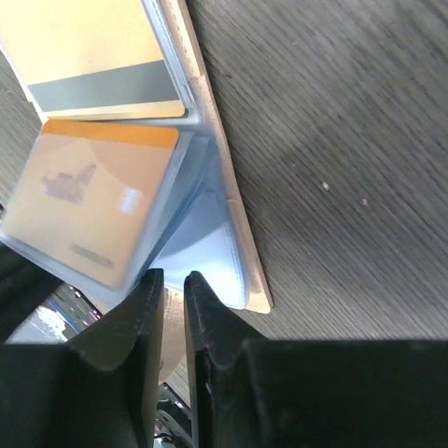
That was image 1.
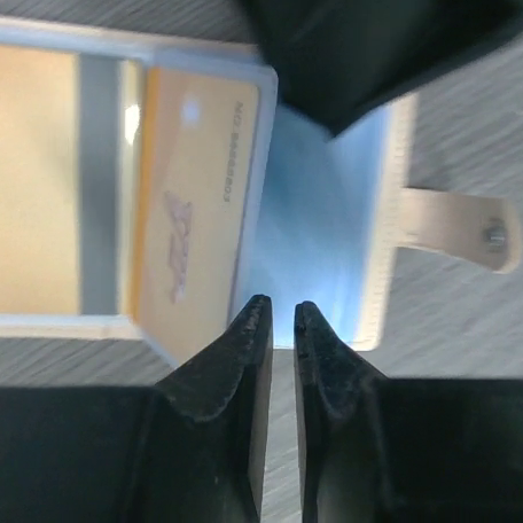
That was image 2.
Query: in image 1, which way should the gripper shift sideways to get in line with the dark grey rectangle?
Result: left
